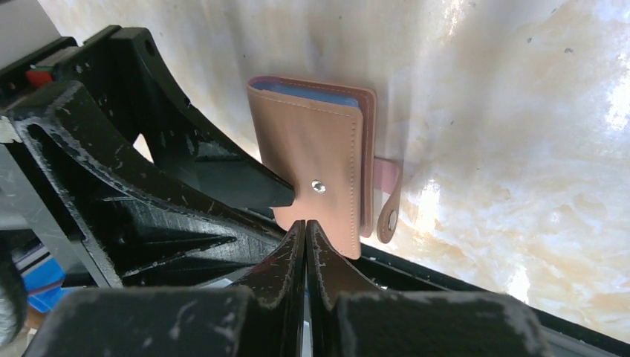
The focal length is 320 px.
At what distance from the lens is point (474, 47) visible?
0.125 m

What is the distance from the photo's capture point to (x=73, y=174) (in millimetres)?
108

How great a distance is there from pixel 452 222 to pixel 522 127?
6.7 cm

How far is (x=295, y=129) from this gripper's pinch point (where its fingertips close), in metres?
0.051

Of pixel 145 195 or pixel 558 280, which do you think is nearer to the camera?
pixel 145 195

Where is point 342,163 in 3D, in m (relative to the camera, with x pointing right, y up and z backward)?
(0.014, 0.009, -0.161)

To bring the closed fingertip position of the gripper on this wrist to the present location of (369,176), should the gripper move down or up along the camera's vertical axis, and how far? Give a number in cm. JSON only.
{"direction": "up", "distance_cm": 2.3}

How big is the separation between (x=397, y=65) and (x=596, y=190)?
9.8cm

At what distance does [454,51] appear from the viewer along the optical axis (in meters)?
0.130

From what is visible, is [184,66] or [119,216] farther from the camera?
[184,66]

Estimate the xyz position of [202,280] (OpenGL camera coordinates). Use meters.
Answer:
(-0.056, -0.049, -0.157)

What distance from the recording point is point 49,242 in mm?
124

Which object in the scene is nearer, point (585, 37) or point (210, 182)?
point (585, 37)

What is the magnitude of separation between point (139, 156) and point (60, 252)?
5.3 centimetres

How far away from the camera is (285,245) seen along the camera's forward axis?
108 millimetres

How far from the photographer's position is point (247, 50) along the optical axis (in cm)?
18.6

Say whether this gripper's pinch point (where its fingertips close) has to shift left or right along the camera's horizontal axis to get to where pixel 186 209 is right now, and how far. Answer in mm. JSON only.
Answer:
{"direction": "left", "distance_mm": 48}

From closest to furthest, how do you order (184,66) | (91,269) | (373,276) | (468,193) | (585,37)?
1. (585,37)
2. (91,269)
3. (468,193)
4. (184,66)
5. (373,276)

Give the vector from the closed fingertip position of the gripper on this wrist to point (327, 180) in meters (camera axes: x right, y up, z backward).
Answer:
(0.010, 0.021, -0.025)

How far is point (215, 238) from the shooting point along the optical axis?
14.9cm

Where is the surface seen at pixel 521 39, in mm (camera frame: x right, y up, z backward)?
(75, 51, -116)

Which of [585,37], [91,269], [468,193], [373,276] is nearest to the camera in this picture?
[585,37]

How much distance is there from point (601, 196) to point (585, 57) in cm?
6.0

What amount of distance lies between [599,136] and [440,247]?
0.325ft

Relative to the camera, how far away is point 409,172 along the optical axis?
176 mm

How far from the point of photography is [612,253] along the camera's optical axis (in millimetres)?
143

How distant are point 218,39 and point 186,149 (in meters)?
0.074
